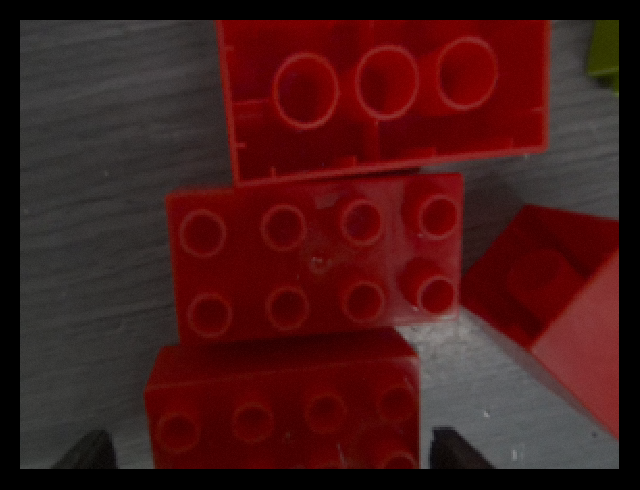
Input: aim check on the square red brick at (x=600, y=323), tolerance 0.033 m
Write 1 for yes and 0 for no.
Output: 0
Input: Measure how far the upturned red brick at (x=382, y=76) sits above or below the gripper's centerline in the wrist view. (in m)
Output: 0.079 up
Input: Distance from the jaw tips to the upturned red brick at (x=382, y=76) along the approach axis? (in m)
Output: 0.022
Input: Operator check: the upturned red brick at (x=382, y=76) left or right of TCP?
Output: right
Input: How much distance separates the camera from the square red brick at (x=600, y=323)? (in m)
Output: 0.078
